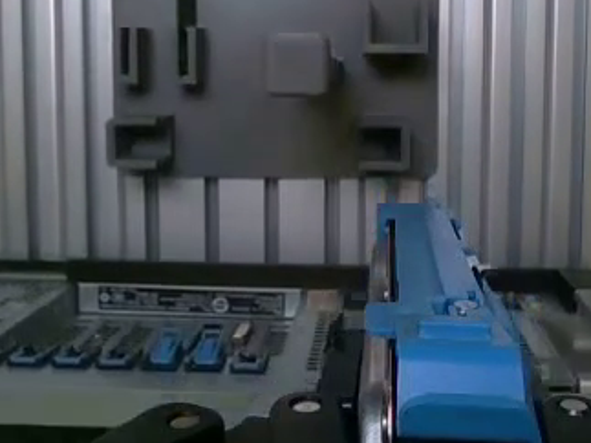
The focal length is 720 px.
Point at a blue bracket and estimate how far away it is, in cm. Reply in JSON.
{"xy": [465, 376], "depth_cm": 10.0}
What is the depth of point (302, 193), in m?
0.465
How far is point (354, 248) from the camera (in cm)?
46.8
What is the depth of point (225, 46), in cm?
45.2
